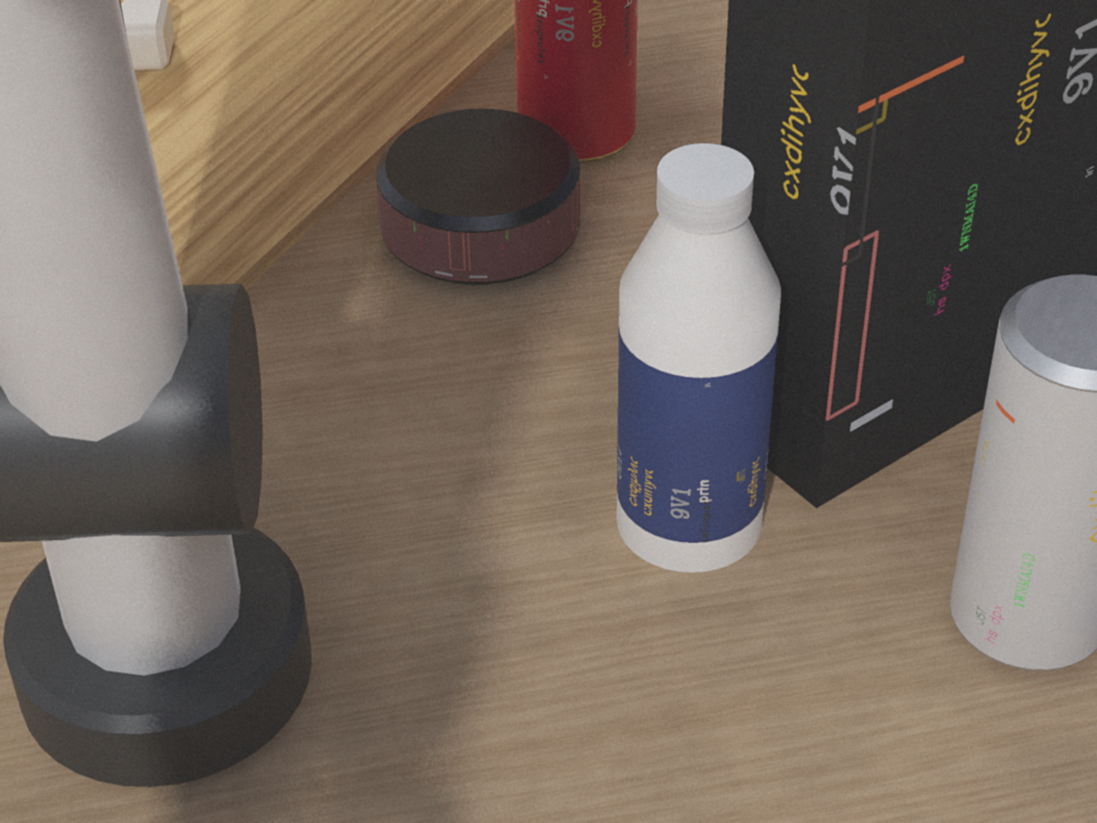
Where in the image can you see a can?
[1035,486]

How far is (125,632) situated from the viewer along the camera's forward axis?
0.631m

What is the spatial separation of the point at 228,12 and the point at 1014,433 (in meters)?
0.510

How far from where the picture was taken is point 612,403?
30.96 inches

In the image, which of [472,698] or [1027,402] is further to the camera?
[472,698]

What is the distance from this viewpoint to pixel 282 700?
66.0cm

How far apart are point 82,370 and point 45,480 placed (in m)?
0.044

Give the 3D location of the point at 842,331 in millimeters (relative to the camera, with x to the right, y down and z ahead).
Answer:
(99, -27, 687)

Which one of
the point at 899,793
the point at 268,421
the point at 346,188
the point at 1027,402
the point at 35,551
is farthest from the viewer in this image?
the point at 346,188

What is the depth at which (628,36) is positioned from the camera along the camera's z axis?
0.868 metres

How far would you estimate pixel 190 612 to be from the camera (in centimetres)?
63.4

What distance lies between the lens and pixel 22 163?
48.7 centimetres

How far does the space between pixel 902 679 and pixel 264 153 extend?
0.384 m

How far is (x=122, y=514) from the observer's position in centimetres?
58.5

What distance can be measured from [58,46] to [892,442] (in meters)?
0.382

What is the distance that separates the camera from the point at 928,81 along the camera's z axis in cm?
63.9

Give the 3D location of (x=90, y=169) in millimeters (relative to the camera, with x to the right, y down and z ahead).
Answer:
(-112, -59, 499)

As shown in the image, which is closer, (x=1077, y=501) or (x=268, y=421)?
(x=1077, y=501)
